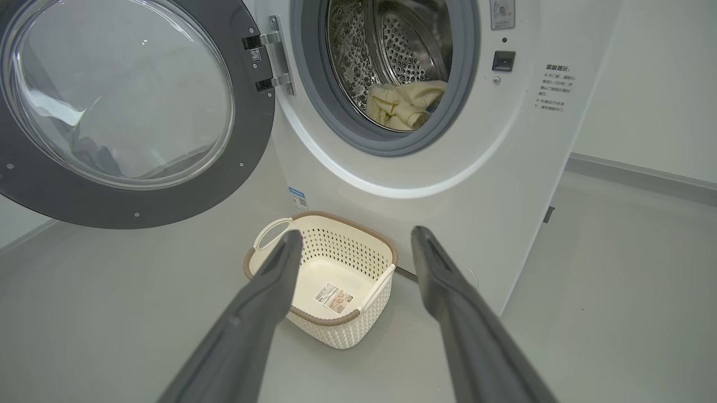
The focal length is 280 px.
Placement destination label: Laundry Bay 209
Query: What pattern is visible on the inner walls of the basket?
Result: The inner walls of the basket display rows of small perforations.
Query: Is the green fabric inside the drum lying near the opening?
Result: The fabric near the drum opening is pale cream-yellow rather than green.
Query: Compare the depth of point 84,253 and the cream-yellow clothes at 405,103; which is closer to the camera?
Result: cream-yellow clothes at 405,103
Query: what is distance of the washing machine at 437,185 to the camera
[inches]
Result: 18.5
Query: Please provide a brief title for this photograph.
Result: Laundry Appliance and Basket
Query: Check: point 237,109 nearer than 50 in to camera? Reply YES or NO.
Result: YES
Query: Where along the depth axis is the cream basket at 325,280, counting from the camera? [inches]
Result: 26.7
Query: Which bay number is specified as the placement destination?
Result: Laundry Bay 209
